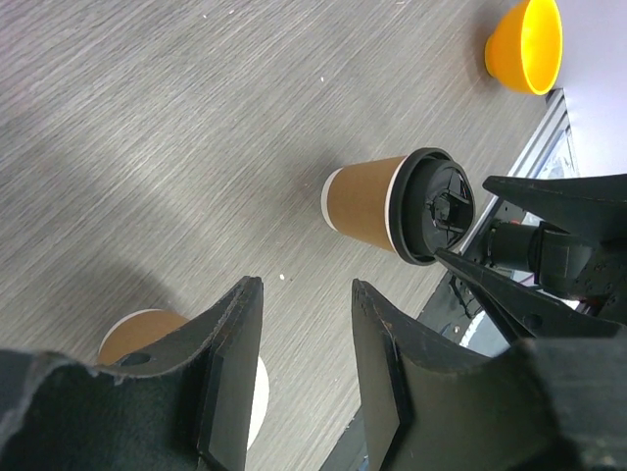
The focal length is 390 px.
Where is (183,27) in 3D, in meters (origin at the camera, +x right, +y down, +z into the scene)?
(-0.087, -0.140, 0.254)

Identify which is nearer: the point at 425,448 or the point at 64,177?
the point at 425,448

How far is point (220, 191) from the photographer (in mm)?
286

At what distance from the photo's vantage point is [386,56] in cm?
37.3

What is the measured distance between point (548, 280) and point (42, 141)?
0.502 metres

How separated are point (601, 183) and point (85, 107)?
11.49 inches

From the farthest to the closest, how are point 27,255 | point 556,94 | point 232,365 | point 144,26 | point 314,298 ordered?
point 556,94, point 314,298, point 144,26, point 27,255, point 232,365

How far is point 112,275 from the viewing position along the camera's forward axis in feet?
0.812

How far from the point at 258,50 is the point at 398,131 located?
0.173m

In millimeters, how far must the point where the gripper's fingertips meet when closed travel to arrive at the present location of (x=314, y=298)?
213

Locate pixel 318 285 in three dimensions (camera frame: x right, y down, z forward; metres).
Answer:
(0.004, 0.044, 0.359)

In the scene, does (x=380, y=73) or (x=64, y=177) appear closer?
(x=64, y=177)

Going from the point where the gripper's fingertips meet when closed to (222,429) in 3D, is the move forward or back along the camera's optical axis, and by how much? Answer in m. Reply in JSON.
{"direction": "back", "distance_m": 0.069}

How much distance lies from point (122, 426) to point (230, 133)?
26.3cm

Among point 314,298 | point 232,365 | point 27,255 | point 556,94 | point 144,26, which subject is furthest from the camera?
point 556,94

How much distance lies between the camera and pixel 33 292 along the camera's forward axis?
8.75 inches

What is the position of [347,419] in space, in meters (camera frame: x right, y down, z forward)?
(0.035, 0.195, 0.411)

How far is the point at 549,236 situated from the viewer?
44.9cm

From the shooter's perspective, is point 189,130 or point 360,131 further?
point 360,131

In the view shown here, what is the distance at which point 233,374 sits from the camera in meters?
0.091

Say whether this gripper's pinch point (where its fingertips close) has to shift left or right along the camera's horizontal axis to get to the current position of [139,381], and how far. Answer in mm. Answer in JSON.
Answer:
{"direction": "left", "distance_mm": 17}

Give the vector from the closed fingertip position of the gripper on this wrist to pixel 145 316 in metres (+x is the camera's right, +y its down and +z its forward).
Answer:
(-0.104, 0.032, 0.095)

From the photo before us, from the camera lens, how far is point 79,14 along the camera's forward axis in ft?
0.716

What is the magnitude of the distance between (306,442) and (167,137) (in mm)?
307

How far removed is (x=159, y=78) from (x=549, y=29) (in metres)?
0.476

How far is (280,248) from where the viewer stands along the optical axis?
327mm

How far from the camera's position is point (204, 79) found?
267mm
